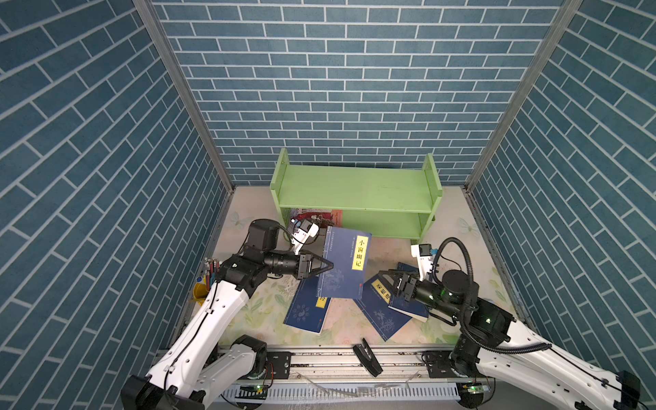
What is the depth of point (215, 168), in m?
1.16
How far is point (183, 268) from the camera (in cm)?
91.9
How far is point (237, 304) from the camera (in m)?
0.49
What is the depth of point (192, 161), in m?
0.98
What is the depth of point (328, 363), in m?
0.77
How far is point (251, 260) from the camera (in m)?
0.56
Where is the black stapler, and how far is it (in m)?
(365, 354), 0.760 m
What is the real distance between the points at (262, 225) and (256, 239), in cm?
3.4
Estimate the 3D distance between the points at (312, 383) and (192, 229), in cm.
69.5
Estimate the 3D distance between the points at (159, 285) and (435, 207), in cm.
89.4
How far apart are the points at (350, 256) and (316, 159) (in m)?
0.62
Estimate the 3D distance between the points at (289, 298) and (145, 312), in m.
0.42
